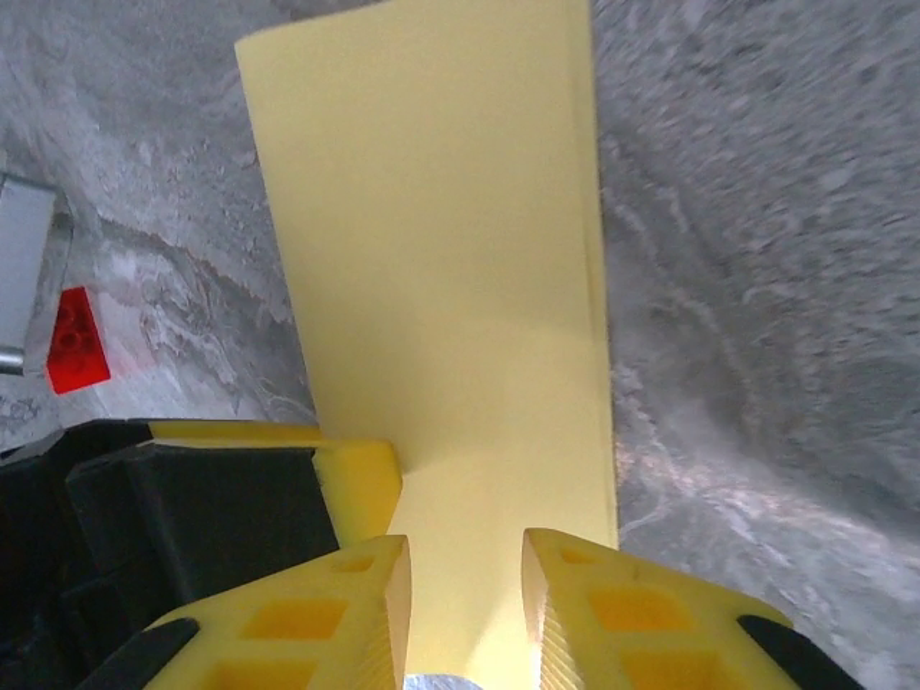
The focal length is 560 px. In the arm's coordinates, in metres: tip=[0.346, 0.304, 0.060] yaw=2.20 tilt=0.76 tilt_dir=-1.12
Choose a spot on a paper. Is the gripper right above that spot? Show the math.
Paper: at (423, 130)
Where the gripper would land: (599, 460)
Gap right in the picture ≈ -0.047 m
Gap up in the picture ≈ 0.069 m
Picture right, in the arm's axes = (cos(yaw), sin(yaw)) = (cos(2.20), sin(2.20)) = (-0.589, 0.808)
Picture up, in the arm's axes = (-sin(yaw), cos(yaw)) = (-0.808, -0.589)
Move = gap right × picture right + gap up × picture up = -0.047 × (-0.589, 0.808) + 0.069 × (-0.808, -0.589) = (-0.028, -0.079) m
New position = tip + move = (0.346, 0.304) + (-0.028, -0.079) = (0.318, 0.225) m
Length of the move = √((-0.028)² + (-0.079)²) = 0.084 m
Lined up (within 0.02 m)? 0.084 ≥ 0.02, so no
